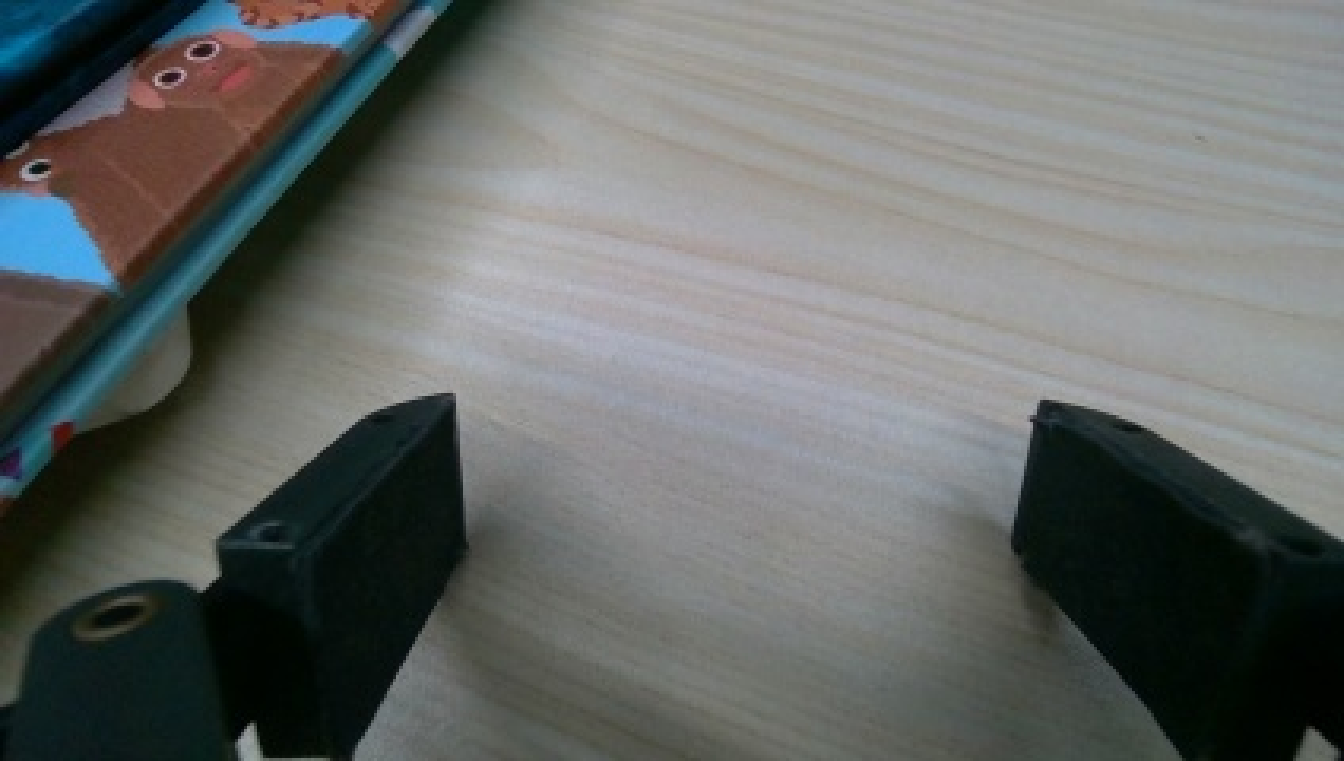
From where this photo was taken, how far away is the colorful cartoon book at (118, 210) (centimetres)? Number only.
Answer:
9
